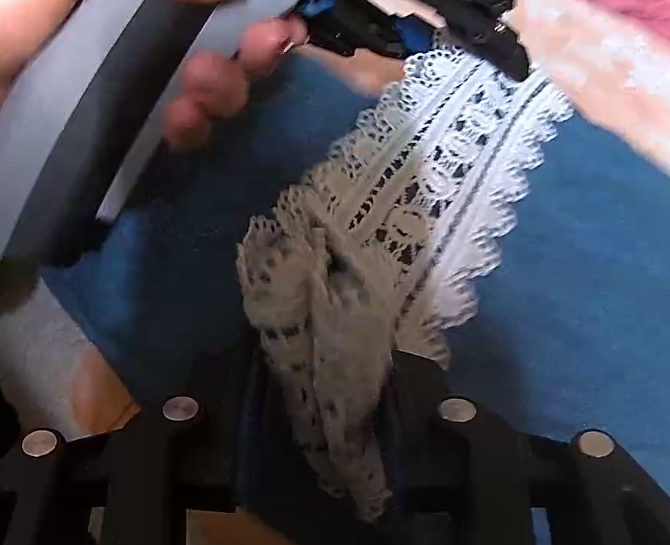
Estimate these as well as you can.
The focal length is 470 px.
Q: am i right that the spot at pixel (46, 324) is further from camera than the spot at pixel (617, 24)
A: No.
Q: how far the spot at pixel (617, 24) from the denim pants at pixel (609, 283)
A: Approximately 62.3 cm.
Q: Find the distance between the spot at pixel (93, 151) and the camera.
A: Approximately 9.1 cm.
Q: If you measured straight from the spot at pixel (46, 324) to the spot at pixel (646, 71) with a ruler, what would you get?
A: Approximately 58.8 cm.
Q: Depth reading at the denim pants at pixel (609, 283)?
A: Approximately 16.7 cm.
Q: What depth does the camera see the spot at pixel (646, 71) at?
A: Approximately 41.1 cm.
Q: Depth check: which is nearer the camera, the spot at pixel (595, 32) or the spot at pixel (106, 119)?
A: The spot at pixel (106, 119).
